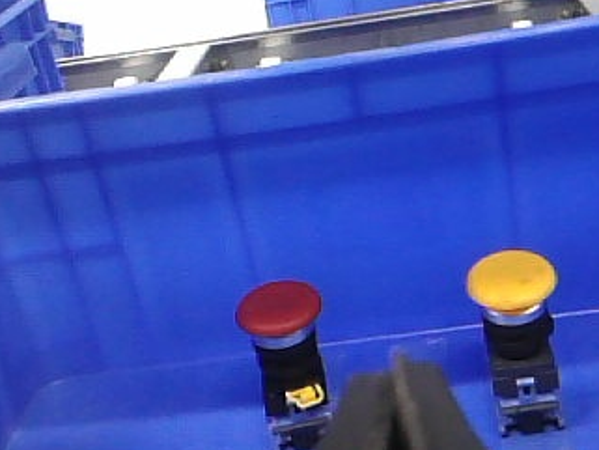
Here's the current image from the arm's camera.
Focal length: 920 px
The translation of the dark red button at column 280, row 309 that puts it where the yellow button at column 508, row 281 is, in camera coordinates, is 0.10 m right, 0.01 m up and 0.02 m back.
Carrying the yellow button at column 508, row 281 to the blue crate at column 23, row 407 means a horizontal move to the left in the frame.
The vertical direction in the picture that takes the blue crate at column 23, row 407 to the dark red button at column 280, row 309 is up.
